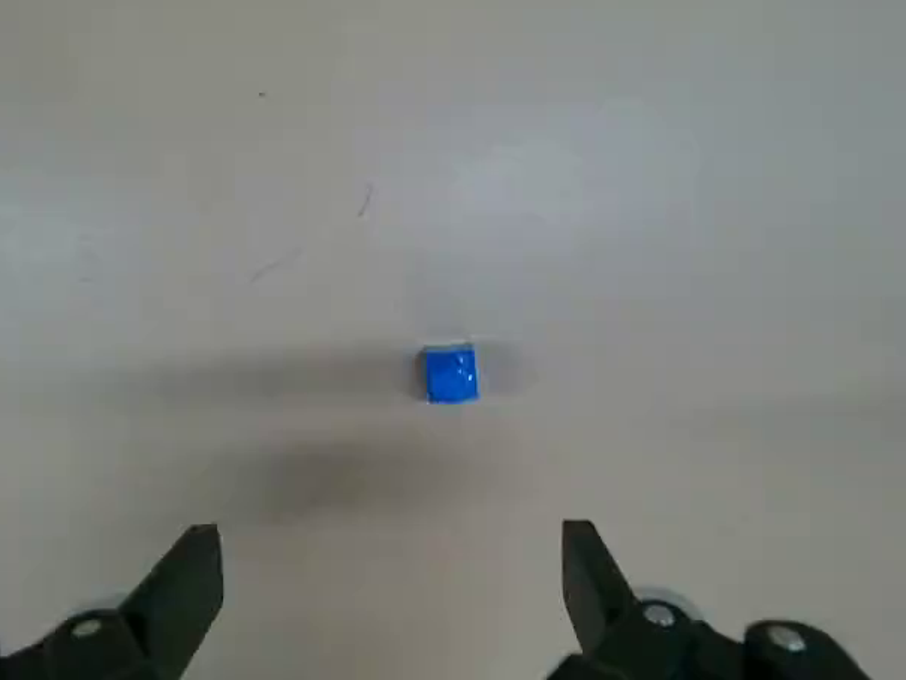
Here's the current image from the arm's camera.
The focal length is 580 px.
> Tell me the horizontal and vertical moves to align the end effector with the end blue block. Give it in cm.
right 2.2, then up 0.6
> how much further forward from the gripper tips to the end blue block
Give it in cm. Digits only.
20.1
